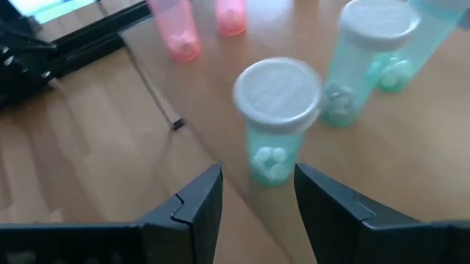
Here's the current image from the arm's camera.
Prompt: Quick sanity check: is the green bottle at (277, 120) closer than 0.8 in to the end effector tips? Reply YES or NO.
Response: NO

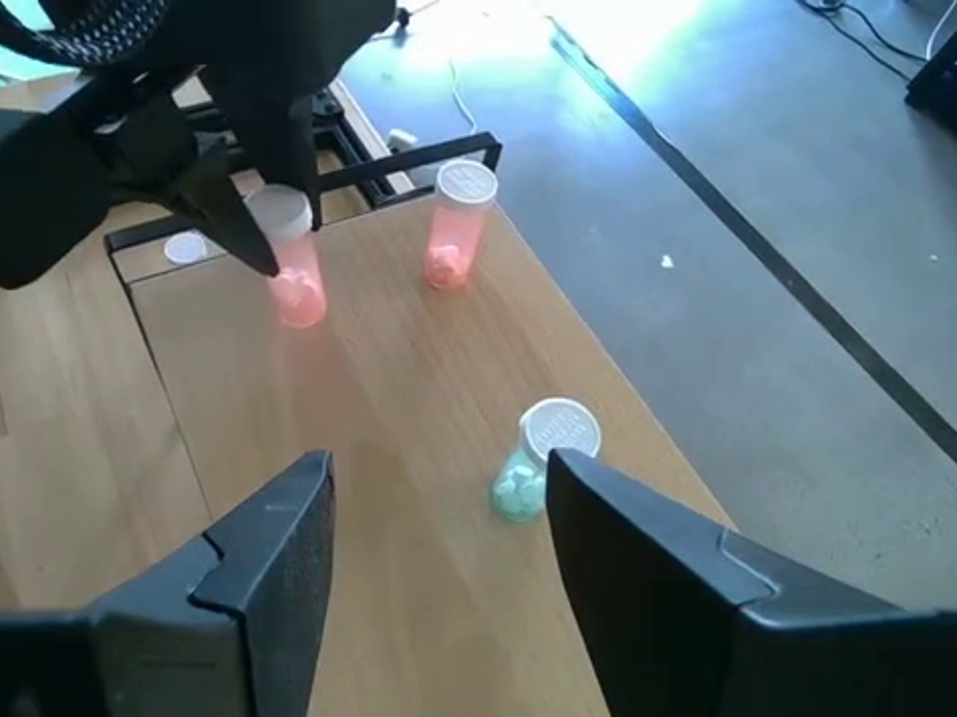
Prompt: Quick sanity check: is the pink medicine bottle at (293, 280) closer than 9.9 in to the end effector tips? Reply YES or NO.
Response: YES

